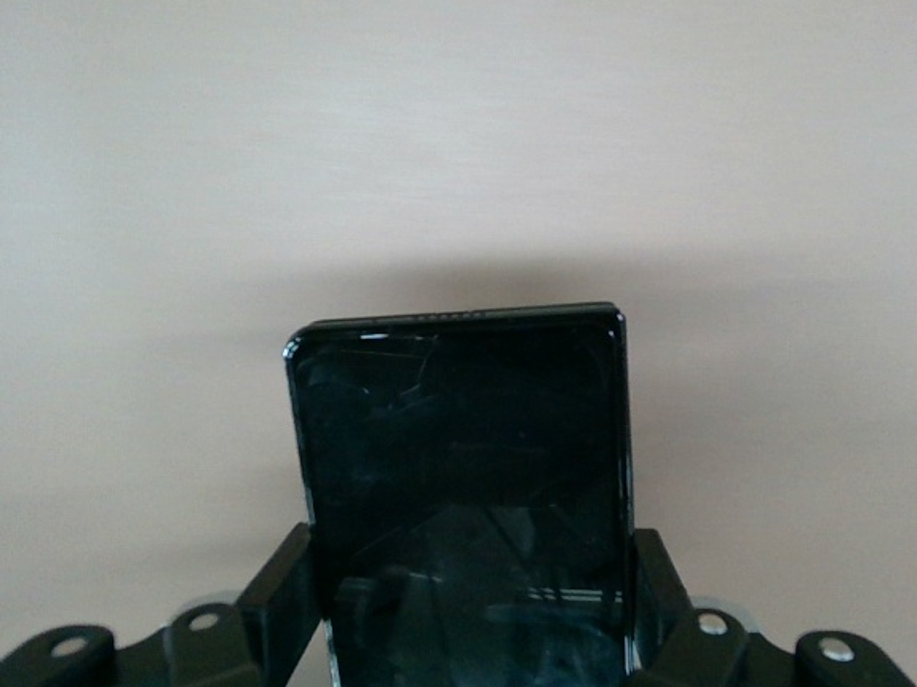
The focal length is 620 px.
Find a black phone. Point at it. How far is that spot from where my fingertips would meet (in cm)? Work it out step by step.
Where the fingertips would meet: at (477, 549), depth ≈ 16.4 cm
Black phone: at (467, 456), depth ≈ 13.1 cm
Forward = object depth − fingertip depth = 13.1 − 16.4 = -3.3 cm
Right of the fingertips ≈ 0.0 cm
Down from the fingertips ≈ -3.3 cm
Total distance = √(forward² + right² + down²) = √((-3.3)² + 0.0² + (-3.3)²) = 4.7 cm
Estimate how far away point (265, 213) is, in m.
0.208
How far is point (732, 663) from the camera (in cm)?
9.9
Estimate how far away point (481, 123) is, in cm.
20.6
